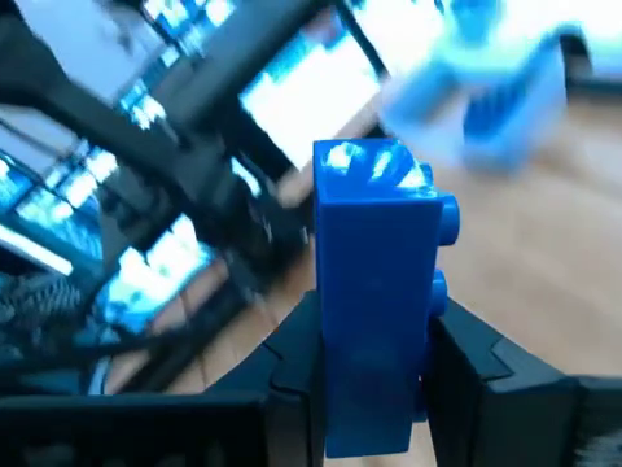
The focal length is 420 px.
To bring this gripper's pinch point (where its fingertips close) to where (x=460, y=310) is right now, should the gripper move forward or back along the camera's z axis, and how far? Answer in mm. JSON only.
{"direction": "back", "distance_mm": 21}

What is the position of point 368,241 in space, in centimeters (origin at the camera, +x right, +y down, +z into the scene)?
(1.0, 0.1, 7.2)

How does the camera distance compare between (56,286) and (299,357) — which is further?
(56,286)

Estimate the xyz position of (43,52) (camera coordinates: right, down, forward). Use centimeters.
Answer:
(-26.6, -18.0, 42.7)

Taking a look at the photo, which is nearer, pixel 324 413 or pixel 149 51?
pixel 324 413

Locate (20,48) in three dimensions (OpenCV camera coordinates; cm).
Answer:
(-27.9, -17.7, 41.2)

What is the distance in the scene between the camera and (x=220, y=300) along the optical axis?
603 mm

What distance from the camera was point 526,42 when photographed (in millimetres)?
462

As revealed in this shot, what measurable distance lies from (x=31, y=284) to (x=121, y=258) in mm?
1090

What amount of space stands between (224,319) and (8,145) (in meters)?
2.882

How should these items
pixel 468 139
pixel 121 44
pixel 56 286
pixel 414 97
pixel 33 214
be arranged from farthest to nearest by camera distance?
pixel 33 214 > pixel 121 44 > pixel 56 286 > pixel 414 97 > pixel 468 139

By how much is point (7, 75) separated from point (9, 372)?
32.5 centimetres

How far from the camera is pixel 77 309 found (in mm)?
1654

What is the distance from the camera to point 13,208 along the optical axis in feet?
9.687

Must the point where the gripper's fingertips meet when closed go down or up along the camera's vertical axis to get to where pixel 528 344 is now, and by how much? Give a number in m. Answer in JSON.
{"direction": "down", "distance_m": 0.067}

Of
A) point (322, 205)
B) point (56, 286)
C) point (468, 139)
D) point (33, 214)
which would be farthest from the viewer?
point (33, 214)

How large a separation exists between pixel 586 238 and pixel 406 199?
0.343 meters

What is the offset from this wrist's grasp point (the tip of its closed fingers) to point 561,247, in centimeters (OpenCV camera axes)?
(19.8, -0.7, 23.9)

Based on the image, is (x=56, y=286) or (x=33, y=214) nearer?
(x=56, y=286)

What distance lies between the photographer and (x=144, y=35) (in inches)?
106.51

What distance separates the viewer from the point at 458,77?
1.810 feet

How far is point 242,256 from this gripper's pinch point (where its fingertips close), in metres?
0.464

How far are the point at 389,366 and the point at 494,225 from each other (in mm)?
362

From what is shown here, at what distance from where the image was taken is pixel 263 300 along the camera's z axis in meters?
0.570

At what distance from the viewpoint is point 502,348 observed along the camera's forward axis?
0.071 meters

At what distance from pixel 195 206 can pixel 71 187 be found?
2.906 metres

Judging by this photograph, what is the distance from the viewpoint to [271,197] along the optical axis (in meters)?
0.592
